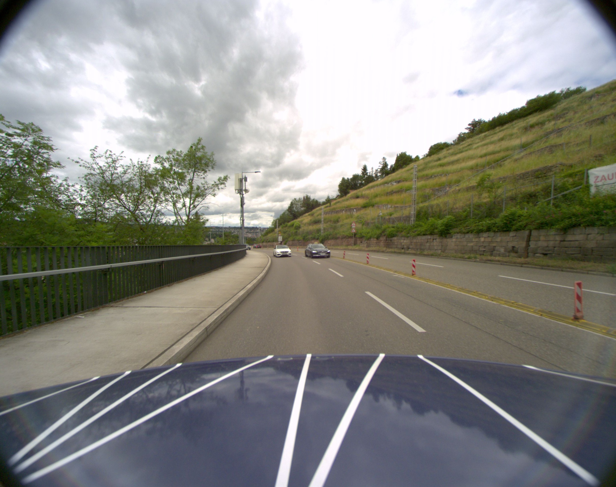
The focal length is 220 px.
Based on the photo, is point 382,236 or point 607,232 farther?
point 382,236

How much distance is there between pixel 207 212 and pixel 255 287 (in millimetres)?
8953

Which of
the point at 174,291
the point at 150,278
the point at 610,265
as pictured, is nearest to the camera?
the point at 150,278

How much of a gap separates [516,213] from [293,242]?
51.2 m

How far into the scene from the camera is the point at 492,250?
41.8 feet

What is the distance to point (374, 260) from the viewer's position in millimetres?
16821

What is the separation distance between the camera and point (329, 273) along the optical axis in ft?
36.8

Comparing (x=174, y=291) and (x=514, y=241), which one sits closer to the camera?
(x=174, y=291)

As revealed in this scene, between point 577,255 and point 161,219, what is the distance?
59.2 ft

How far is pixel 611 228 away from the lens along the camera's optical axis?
7857mm

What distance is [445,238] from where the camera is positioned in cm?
1651

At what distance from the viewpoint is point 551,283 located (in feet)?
24.1

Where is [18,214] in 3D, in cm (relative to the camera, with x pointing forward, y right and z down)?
(513, -689, -74)

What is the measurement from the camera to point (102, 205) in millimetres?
7859

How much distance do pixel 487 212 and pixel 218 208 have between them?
1706 cm

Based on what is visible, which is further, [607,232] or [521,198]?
[521,198]

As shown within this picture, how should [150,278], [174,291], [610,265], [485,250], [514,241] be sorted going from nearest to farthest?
[150,278] < [174,291] < [610,265] < [514,241] < [485,250]

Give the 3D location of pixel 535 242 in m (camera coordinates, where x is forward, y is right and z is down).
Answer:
(10.57, 11.05, -0.19)

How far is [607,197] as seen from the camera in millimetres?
8698

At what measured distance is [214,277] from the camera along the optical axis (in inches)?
374

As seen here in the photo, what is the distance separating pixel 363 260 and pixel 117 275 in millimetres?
14916

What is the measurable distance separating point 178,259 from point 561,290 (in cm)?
1224

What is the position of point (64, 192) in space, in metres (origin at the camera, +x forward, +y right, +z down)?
(6.98, -7.90, -1.71)
